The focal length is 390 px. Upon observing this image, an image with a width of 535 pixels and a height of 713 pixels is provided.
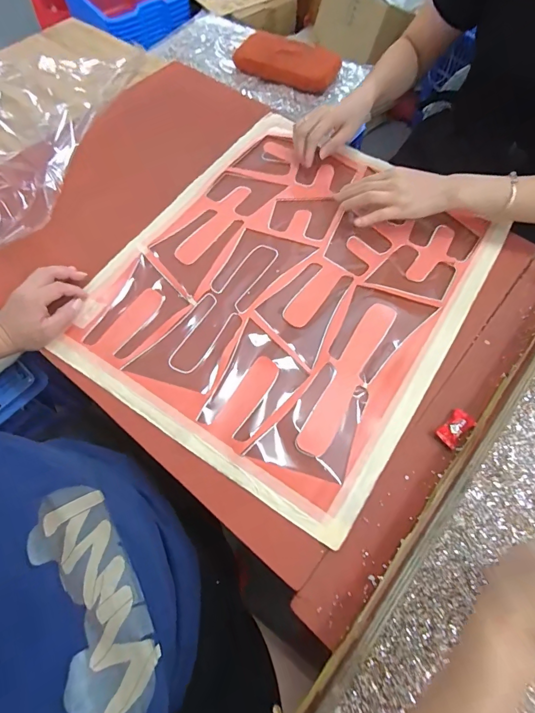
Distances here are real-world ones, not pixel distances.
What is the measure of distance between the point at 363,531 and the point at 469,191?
475mm

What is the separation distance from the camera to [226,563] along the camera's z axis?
0.55m

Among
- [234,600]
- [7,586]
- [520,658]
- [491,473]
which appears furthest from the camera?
[234,600]

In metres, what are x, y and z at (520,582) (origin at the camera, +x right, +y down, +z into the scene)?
(0.202, 0.180, 0.310)

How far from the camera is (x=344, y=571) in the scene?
1.319ft

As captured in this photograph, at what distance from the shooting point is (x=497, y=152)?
2.342 ft

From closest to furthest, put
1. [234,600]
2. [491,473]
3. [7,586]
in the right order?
[7,586], [491,473], [234,600]

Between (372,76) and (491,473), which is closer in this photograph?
(491,473)

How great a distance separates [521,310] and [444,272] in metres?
0.12

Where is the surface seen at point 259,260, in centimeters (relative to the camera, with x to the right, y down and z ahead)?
(-1.2, -14.4, 58.2)

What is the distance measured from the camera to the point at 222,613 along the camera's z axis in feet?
1.67

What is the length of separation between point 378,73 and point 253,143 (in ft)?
0.81

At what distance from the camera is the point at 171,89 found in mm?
766

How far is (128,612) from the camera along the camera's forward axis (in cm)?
28.7

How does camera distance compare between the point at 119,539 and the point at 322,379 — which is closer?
the point at 119,539

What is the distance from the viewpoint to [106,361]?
506 mm

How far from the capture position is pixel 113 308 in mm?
549

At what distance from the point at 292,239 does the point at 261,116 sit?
31.9 centimetres

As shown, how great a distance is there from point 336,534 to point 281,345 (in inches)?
9.27

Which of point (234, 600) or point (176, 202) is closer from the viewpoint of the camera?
point (234, 600)

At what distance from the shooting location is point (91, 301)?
0.55 metres

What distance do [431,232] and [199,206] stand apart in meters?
0.37

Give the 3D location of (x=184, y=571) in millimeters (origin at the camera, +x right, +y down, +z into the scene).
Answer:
(-100, 258, 467)
